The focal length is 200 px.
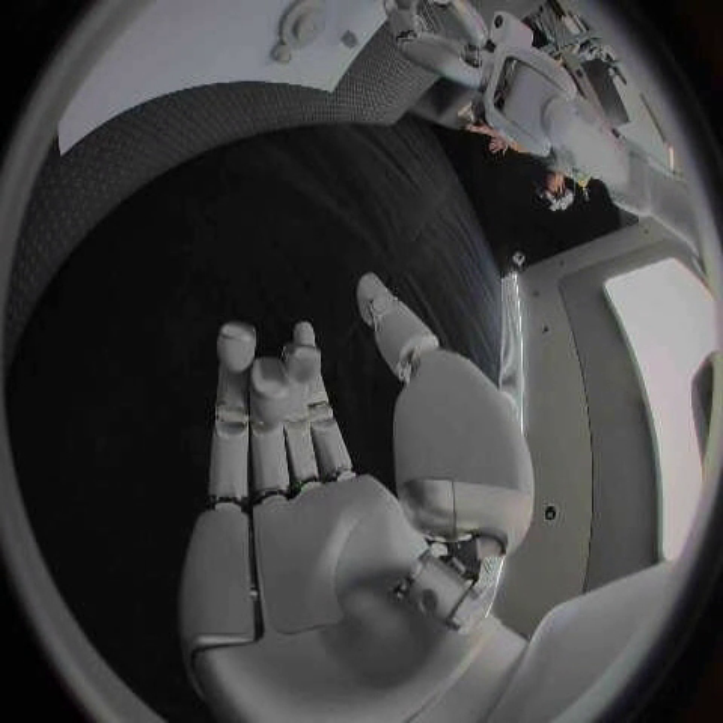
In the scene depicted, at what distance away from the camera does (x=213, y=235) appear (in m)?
0.397

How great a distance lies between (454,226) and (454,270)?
1.622ft

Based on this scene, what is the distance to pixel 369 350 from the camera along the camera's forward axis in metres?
0.633

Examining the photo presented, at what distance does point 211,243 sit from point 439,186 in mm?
1831

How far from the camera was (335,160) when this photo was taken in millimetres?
704

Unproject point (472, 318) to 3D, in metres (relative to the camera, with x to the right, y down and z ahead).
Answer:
(0.813, -0.234, 1.270)

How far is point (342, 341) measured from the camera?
0.579 metres

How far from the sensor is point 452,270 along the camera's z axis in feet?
3.943

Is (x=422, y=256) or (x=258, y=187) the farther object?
(x=422, y=256)

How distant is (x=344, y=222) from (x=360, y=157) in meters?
0.439

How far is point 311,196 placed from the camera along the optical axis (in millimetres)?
598

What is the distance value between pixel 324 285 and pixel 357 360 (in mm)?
202

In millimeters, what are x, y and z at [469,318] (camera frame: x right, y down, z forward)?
(761, -225, 1227)

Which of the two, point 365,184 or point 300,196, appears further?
point 365,184

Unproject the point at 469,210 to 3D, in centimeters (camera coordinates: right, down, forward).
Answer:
(141.2, -149.9, 203.2)

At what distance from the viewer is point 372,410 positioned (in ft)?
1.962

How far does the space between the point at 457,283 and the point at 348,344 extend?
989 mm

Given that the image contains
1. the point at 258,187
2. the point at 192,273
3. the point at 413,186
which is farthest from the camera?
the point at 413,186

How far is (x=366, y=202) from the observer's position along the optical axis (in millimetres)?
770

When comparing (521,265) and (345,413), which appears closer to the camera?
(345,413)

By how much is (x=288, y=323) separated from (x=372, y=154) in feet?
3.121

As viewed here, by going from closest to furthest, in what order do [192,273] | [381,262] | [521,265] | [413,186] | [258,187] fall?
[192,273], [258,187], [381,262], [413,186], [521,265]

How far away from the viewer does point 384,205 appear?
850mm
